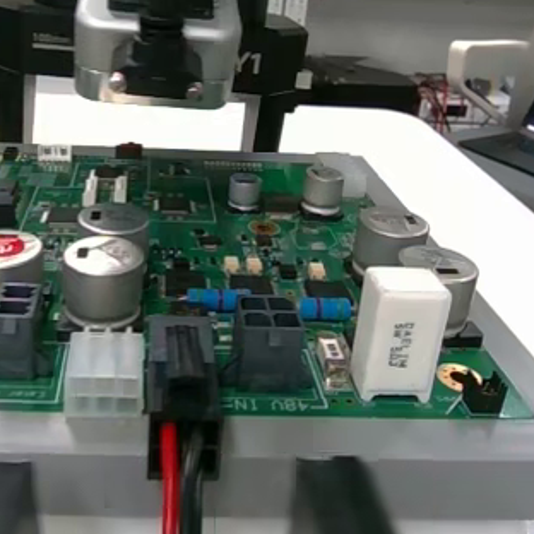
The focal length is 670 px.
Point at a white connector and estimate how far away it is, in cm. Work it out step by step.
Pixel: (101, 380)
Opposite edges: (103, 331), (103, 416)
Apparent size = 416 - 331 = 85 px
True size: about 1.6 cm
Distance from the camera = focal length * true size / apparent size = 670 * 1.6 / 85 = 12.6 cm
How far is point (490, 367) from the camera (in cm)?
14.1
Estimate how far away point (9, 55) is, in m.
0.23
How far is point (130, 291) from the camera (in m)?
0.15
